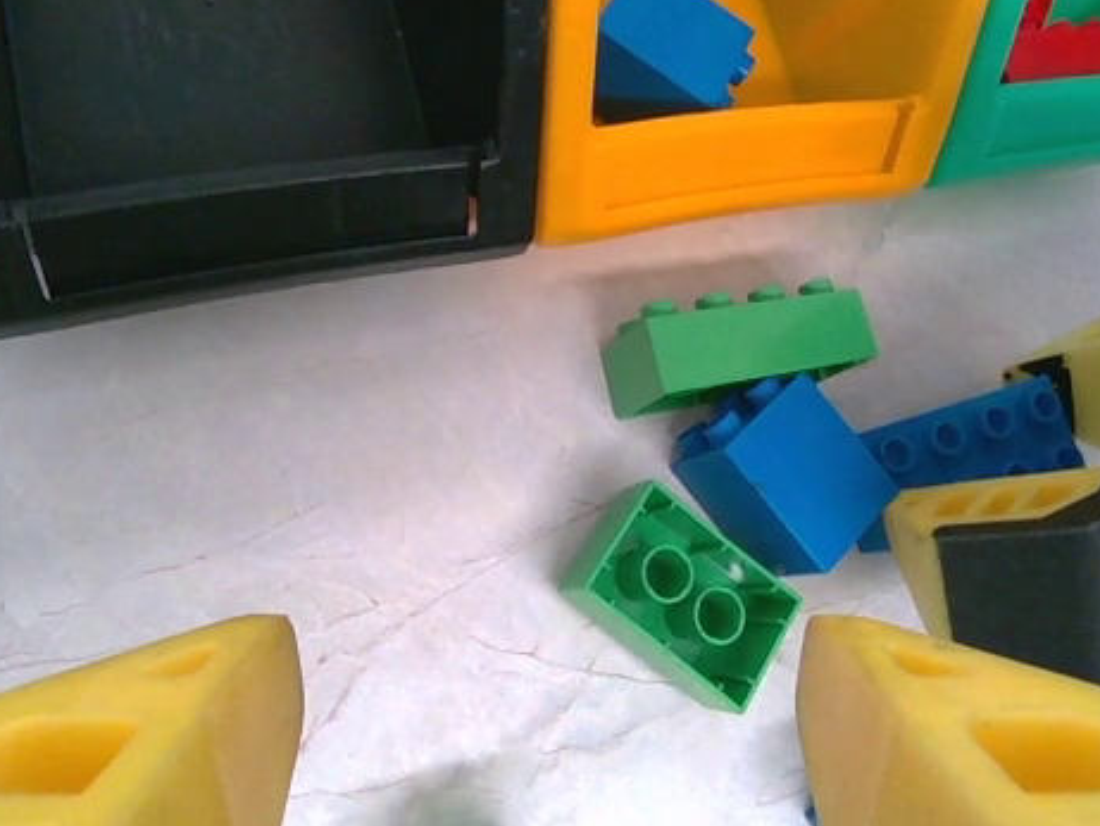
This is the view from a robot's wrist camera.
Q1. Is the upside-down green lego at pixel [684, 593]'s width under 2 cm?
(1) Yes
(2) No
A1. (2)

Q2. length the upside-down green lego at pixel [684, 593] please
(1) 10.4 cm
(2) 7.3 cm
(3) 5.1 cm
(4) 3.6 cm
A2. (3)

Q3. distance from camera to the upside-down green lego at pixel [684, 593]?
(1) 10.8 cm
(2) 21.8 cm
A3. (2)

